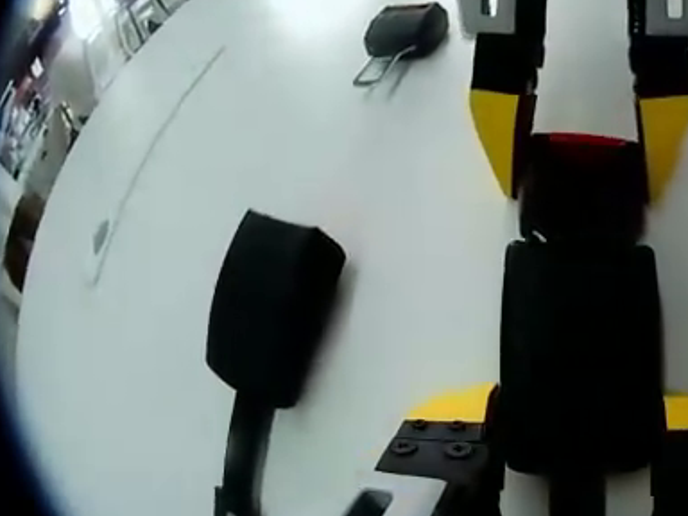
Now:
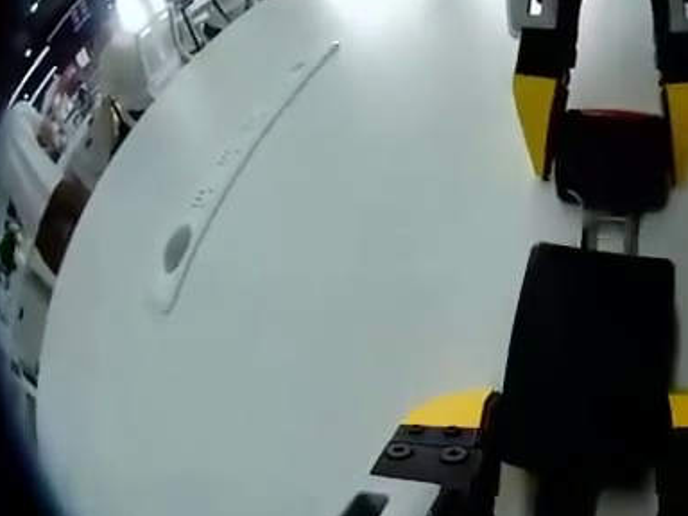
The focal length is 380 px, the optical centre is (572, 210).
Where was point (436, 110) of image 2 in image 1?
[271, 86]
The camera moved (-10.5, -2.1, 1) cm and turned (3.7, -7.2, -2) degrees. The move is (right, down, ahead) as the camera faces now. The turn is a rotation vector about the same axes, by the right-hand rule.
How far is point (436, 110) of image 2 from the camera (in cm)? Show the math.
In image 1: (271, 86)
Lens distortion: too large to triangulate
Estimated depth ≈ 22.9 cm
